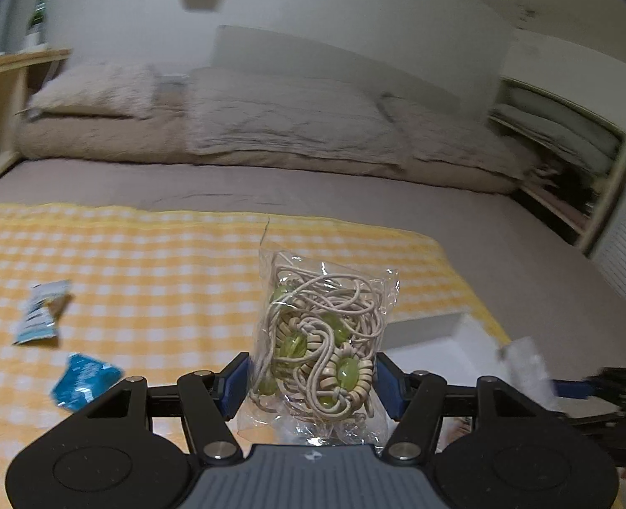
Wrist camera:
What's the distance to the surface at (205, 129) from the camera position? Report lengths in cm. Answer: about 74.9 centimetres
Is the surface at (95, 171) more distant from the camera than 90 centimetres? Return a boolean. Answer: false
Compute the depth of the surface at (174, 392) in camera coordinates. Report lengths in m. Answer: about 0.088 metres
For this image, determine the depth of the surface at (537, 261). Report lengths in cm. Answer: about 79.7 centimetres
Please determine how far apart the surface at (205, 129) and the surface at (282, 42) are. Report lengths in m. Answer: about 0.552 metres
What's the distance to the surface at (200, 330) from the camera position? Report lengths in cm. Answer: about 34.8 centimetres
